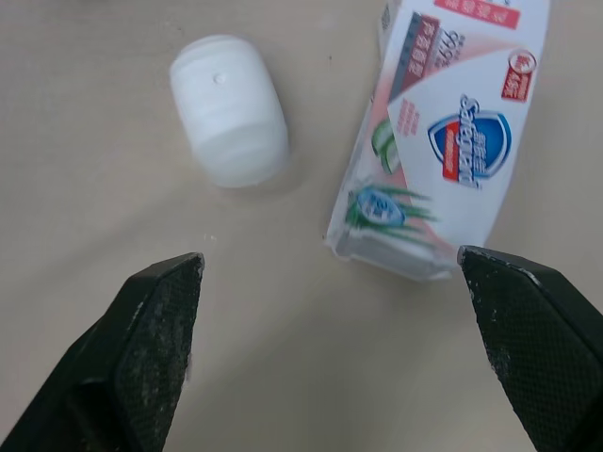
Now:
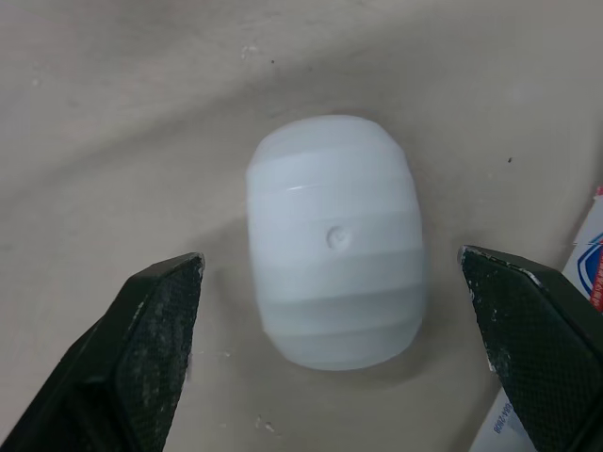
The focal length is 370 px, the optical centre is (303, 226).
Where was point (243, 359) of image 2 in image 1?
[185, 183]
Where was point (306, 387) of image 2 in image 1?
[228, 191]
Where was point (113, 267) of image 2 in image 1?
[94, 153]
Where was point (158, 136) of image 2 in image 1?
[113, 74]
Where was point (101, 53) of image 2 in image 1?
[69, 35]
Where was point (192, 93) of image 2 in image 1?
[132, 48]
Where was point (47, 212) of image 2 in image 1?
[45, 130]
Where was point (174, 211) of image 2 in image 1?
[130, 113]
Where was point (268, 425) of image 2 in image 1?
[207, 218]
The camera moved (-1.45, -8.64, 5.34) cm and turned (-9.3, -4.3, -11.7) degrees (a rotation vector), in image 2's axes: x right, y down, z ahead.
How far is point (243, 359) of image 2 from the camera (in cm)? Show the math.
In image 1: (185, 183)
Lens distortion: small
Corrected for the turn = (185, 183) rotated by (9.3, 4.3, 11.7) degrees = (228, 101)
Shift in y = 101 - 359 = -258 px
Pixels from centre = 101 - 226 = -125 px
Depth = (focal length · move down - pixels from centre · move ahead) / shift = (370 · (-8.64) - (-125) · 5.34) / (-258) = (-3196.8 - (-667.5)) / (-258) = -2529.3 / (-258) = 9.8 cm
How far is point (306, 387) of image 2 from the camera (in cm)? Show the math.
In image 1: (228, 191)
Lens distortion: small
Corrected for the turn = (228, 191) rotated by (9.3, 4.3, 11.7) degrees = (269, 118)
Shift in y = 118 - 387 = -269 px
Pixels from centre = 118 - 226 = -108 px
Depth = (focal length · move down - pixels from centre · move ahead) / shift = (370 · (-8.64) - (-108) · 5.34) / (-269) = (-3196.8 - (-576.72)) / (-269) = -2620.08 / (-269) = 9.7 cm
